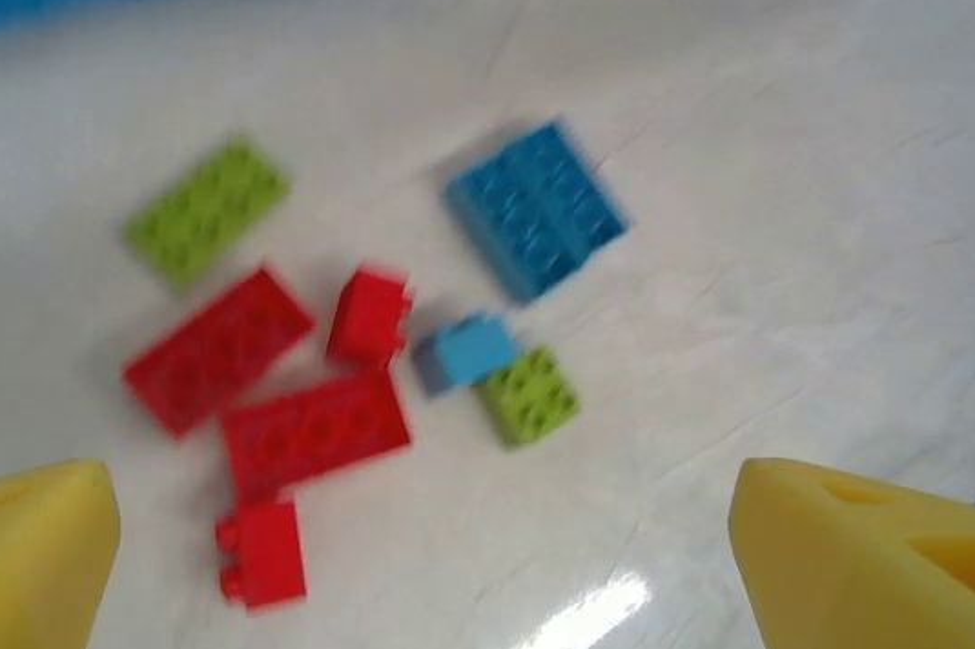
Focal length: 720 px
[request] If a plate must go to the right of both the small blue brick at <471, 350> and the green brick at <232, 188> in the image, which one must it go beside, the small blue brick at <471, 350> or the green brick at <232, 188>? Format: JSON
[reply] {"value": "the small blue brick"}
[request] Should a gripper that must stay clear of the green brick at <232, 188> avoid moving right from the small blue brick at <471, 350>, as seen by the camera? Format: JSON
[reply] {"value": "no"}
